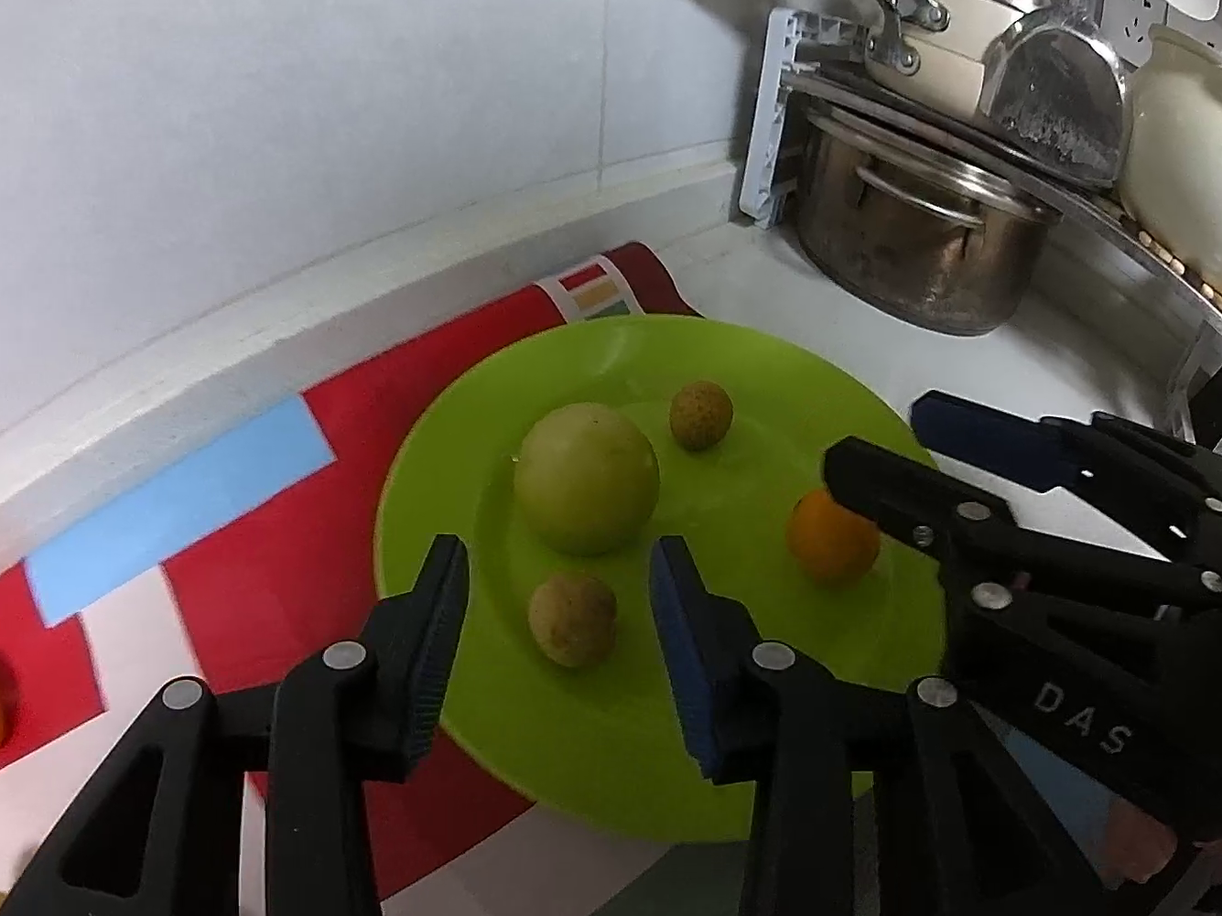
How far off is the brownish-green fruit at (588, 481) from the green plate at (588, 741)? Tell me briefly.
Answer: Straight line: 7.8 centimeters.
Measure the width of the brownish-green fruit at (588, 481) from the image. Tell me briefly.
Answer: 4.8 centimeters
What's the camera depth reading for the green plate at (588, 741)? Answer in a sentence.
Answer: It's roughly 13.7 centimeters from the lens.
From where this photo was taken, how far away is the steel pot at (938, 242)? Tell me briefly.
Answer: Estimated at 26.5 centimeters.
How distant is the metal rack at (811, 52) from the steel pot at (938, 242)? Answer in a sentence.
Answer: I'd say 15.6 centimeters.
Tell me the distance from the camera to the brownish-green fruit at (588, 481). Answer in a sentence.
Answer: It's about 17.2 centimeters away.
